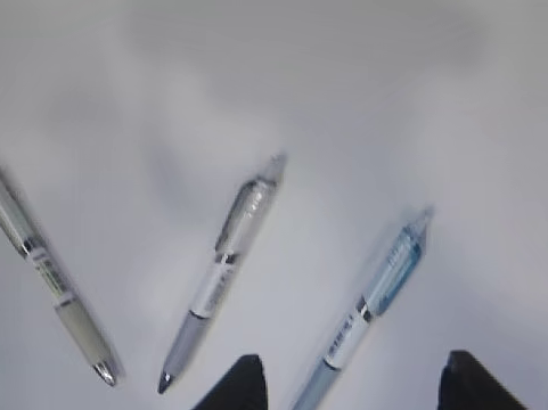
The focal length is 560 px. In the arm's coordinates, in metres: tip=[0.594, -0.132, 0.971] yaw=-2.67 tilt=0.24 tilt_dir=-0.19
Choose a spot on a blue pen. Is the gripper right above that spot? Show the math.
Blue pen: at (365, 313)
Going straight down, the gripper lands at: (407, 209)
Error right in the image ~ -0.020 m
Error up in the image ~ -0.052 m
Image right, in the arm's axes = (cos(yaw), sin(yaw)) = (cos(-2.67), sin(-2.67)) = (-0.891, -0.454)
Image up, in the arm's axes = (-sin(yaw), cos(yaw)) = (0.454, -0.891)
Move = error right * image right + error up * image up = -0.020 * (-0.891, -0.454) + (-0.052) * (0.454, -0.891) = (-0.006, 0.055) m
New position = tip + move = (0.594, -0.132) + (-0.006, 0.055) = (0.588, -0.077) m
Distance to move = sqrt((-0.006)**2 + 0.055**2) = 0.055 m
Lined up (within 0.02 m)? 0.055 >= 0.02, so no
